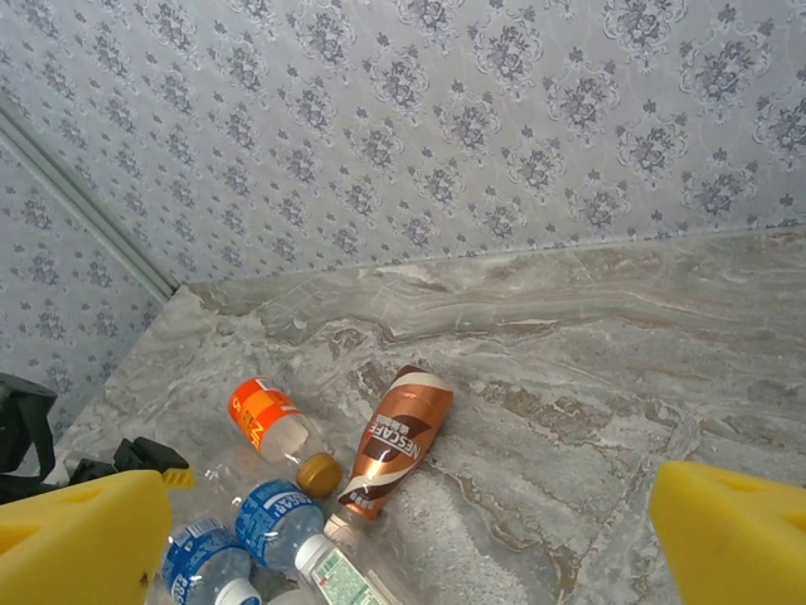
**Question:** Reading the photo row by row from the top, which of the brown bottle at (404, 425) or the white cap at (317, 545) would you reach first?
**Answer:** the brown bottle

**Question:** Rotating the picture 90 degrees counterclockwise, which would sit farther right, the brown bottle at (404, 425) or the white cap at (317, 545)?
**Answer:** the white cap

